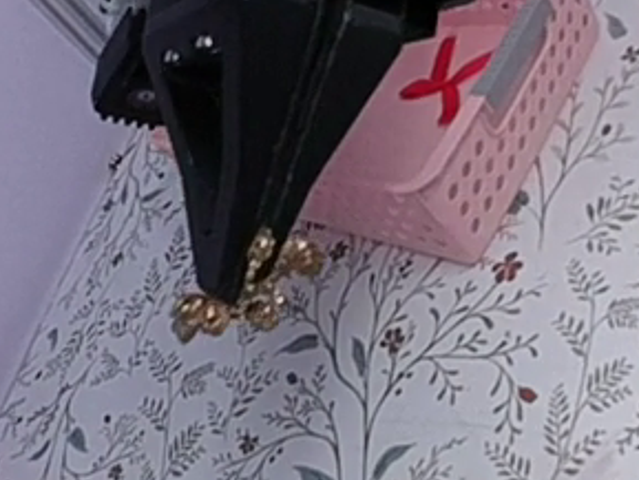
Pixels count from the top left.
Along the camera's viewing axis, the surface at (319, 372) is four hundred forty-one millimetres out.
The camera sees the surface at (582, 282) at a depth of three hundred seventy-two millimetres.
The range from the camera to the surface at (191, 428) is four hundred seventy-three millimetres.
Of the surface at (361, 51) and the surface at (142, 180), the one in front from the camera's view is the surface at (361, 51).
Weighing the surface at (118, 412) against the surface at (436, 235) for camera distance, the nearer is the surface at (436, 235).
